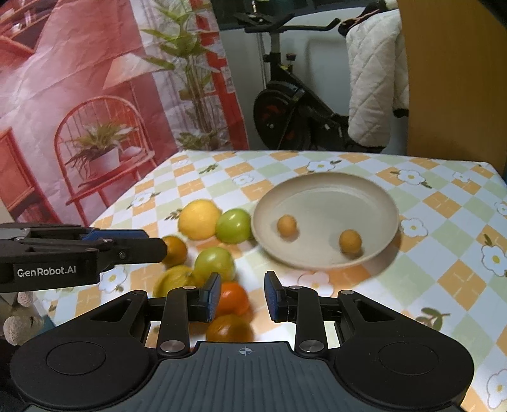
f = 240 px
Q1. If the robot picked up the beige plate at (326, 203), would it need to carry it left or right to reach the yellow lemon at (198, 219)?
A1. left

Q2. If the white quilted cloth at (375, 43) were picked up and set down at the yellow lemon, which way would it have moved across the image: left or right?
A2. left

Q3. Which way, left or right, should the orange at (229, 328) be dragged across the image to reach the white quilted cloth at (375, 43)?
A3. right

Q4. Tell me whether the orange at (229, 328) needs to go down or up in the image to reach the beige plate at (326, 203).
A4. up

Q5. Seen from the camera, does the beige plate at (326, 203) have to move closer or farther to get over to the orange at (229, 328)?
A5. closer

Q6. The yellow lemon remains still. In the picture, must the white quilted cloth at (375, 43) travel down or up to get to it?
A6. down

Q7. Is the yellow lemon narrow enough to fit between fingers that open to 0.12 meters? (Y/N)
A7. Y

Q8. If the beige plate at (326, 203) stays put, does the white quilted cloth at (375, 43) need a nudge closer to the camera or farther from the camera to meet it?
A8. closer

